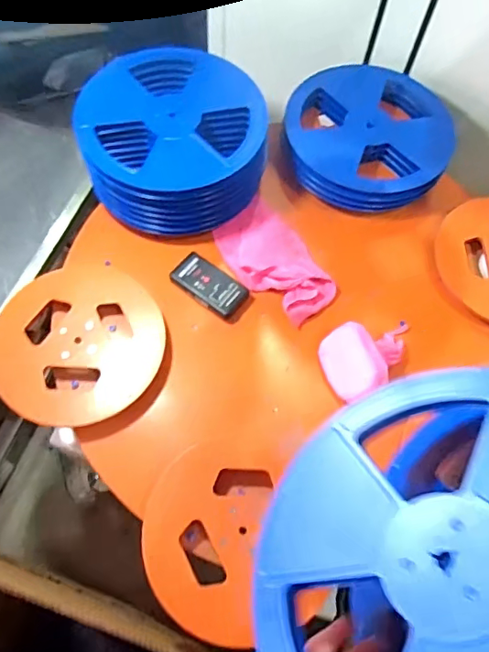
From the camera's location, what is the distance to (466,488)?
15.92 inches

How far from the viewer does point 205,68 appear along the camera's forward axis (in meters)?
0.910

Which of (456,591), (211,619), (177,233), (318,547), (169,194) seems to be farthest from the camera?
(177,233)

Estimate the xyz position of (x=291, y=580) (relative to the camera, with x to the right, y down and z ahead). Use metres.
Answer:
(0.040, 0.215, 0.438)

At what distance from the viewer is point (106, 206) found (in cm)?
92.7

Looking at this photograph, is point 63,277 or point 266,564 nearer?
point 266,564

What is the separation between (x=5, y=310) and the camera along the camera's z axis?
0.842 m

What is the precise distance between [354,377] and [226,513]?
10.98 inches

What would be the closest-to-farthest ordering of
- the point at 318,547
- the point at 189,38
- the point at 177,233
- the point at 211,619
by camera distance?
the point at 318,547
the point at 211,619
the point at 177,233
the point at 189,38

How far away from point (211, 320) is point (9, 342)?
0.317m

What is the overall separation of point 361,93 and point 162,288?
1.788 ft

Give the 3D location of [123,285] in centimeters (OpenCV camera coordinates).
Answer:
(-20.7, -7.0, 88.4)

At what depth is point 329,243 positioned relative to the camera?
3.338 ft

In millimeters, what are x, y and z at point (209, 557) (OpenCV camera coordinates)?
(-48, 317, 711)

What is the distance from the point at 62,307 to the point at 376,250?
1.942ft

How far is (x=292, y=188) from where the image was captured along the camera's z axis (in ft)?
3.343

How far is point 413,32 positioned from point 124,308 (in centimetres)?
75.7

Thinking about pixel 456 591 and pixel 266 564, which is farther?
pixel 266 564

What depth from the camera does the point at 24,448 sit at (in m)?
1.213

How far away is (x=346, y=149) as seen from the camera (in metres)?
0.947

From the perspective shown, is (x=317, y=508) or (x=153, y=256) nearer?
(x=317, y=508)

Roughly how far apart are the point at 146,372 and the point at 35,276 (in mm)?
273

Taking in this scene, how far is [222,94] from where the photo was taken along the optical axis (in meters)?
0.885
